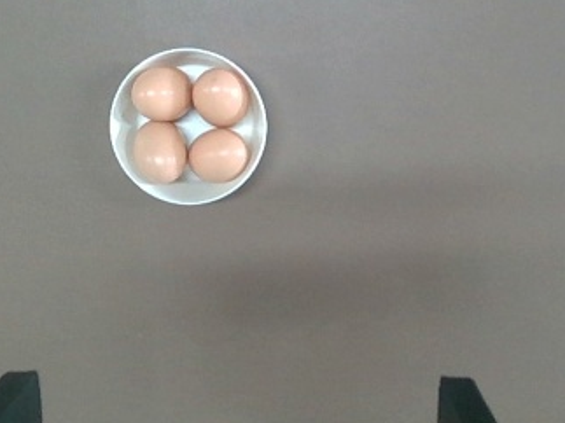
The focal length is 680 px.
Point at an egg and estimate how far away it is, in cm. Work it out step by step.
Position in the image: (160, 90)
Endpoints: (132, 93), (189, 93)
Apparent size = 189 - 132 = 57 px
Actual size ≈ 4.3 cm
Depth = focal length × actual size / apparent size = 680 × 4.3 / 57 = 51.3 cm
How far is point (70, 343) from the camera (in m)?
0.582
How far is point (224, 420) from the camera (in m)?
0.589
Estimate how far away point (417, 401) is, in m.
0.586
